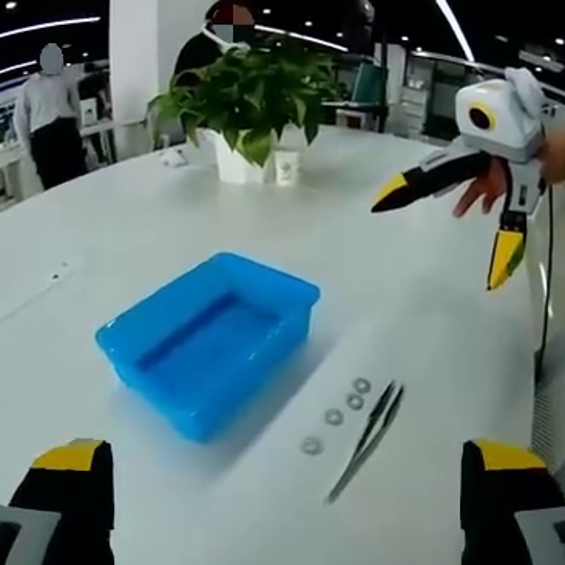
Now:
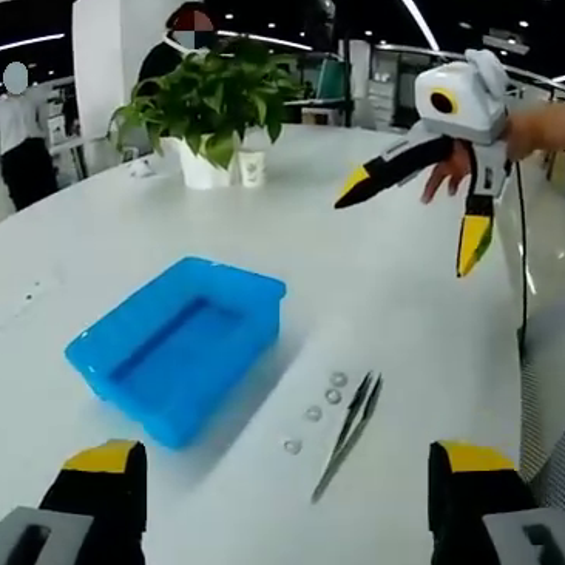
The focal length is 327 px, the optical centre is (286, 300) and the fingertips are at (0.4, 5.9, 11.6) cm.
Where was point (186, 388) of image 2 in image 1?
[213, 382]
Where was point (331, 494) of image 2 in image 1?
[349, 495]
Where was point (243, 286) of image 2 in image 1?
[276, 286]
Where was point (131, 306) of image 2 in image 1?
[163, 296]
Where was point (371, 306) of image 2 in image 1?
[398, 316]
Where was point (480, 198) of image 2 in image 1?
[514, 214]
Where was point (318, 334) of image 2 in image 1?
[345, 340]
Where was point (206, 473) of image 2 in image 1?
[227, 467]
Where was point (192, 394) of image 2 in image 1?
[218, 389]
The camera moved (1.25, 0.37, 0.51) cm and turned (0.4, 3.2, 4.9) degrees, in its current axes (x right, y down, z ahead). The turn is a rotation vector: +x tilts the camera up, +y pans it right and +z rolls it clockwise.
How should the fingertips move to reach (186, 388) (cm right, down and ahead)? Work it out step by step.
Same point in image 1: (213, 382)
Lens distortion: too large to triangulate
Estimated depth ≈ 19.6 cm
Right of the camera ≈ -6.4 cm
Down from the camera ≈ 5.6 cm
From the fingertips = (right, down, depth) − fingertips = (-6.4, 5.6, 19.6) − (0.4, 5.9, 11.6) = (-6.8, -0.3, 8.0) cm
Would the fingertips close on that exact spot? no
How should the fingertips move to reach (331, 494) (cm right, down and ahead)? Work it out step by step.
Same point in image 1: (349, 495)
Lens distortion: too large to triangulate
Estimated depth ≈ 18.8 cm
Right of the camera ≈ 3.0 cm
Down from the camera ≈ 12.8 cm
From the fingertips = (right, down, depth) − fingertips = (3.0, 12.8, 18.8) − (0.4, 5.9, 11.6) = (2.6, 6.9, 7.2) cm
Would the fingertips close on that exact spot? no
